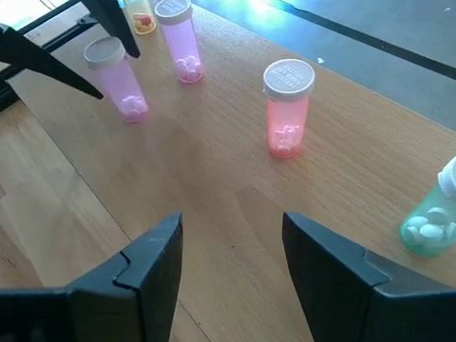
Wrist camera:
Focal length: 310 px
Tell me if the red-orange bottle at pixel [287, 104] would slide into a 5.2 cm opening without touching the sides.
yes
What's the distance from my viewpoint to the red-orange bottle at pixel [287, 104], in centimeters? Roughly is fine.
16
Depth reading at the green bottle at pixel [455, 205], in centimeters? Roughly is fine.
12
